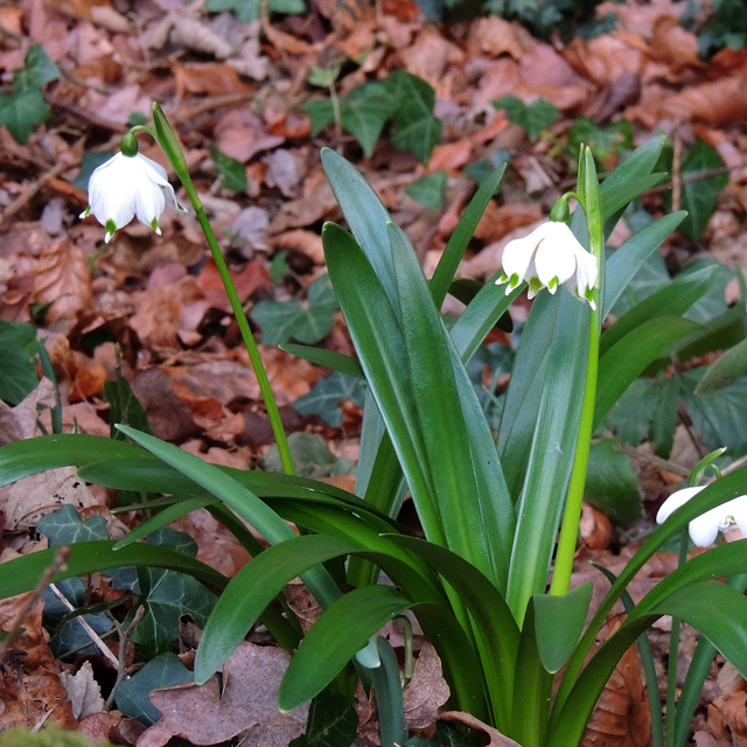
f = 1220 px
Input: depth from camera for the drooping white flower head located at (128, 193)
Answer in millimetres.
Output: About 355 mm.
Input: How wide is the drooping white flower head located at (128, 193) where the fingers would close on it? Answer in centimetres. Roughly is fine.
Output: It's about 3 cm across.
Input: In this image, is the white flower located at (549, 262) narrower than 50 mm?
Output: yes
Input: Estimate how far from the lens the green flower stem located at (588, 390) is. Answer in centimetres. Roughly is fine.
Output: I'd say 34 cm.
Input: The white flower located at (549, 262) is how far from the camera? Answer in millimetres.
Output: Depth: 321 mm.
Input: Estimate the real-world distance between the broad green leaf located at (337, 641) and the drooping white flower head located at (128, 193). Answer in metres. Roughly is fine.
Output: Around 0.14 m, point to point.
